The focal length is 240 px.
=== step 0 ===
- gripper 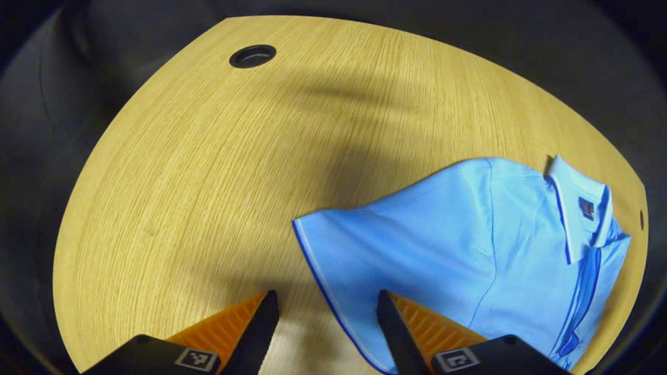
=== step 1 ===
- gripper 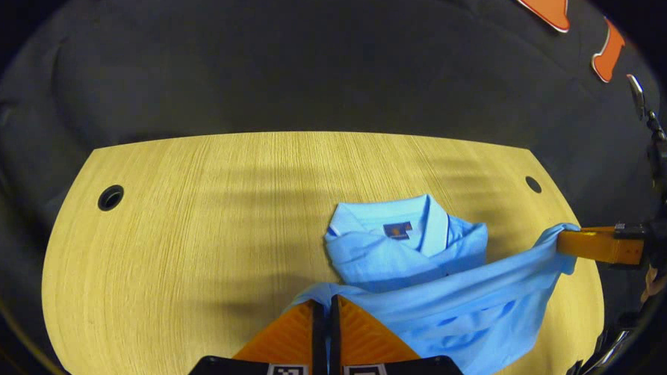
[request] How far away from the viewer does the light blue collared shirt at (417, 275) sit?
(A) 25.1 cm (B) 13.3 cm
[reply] (A) 25.1 cm
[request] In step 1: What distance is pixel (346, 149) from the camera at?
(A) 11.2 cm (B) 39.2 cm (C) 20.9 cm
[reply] (B) 39.2 cm
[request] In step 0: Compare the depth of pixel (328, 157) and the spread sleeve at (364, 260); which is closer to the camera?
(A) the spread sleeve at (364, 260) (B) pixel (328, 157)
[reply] (A) the spread sleeve at (364, 260)
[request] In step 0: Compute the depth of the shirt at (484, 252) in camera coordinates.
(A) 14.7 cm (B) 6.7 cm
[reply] (A) 14.7 cm
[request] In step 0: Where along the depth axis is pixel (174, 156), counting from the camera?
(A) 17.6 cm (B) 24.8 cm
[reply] (A) 17.6 cm
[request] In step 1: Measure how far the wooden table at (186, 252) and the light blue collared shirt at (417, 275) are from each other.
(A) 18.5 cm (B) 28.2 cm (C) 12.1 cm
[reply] (B) 28.2 cm
